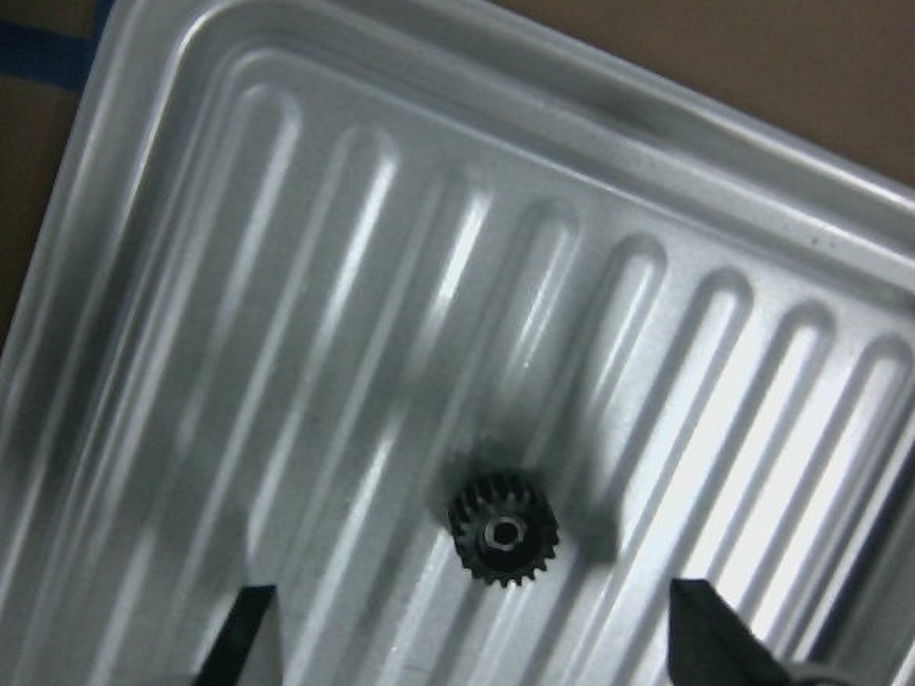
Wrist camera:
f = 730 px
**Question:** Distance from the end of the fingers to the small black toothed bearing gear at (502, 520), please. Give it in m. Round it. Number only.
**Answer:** 0.02

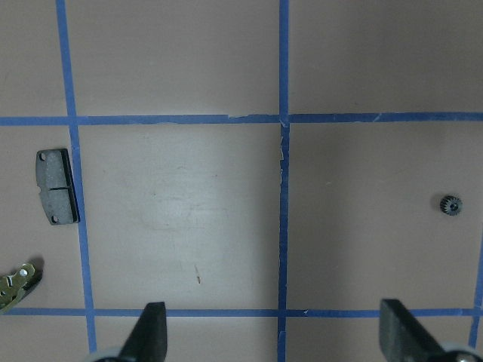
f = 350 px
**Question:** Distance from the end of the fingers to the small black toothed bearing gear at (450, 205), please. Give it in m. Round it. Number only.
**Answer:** 0.33

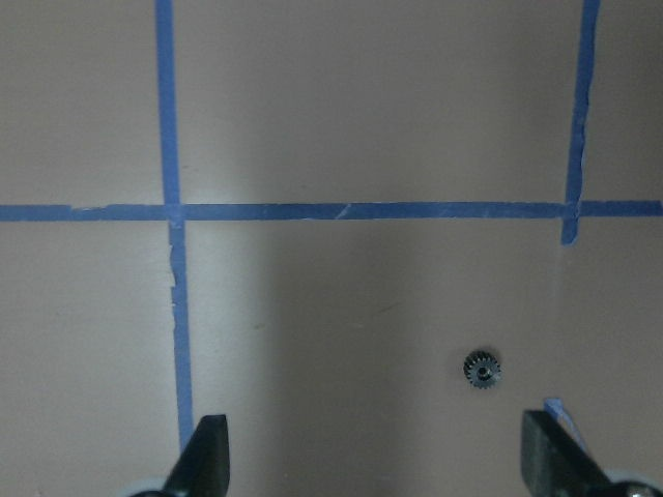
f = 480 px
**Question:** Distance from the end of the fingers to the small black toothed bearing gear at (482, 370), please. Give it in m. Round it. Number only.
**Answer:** 0.17

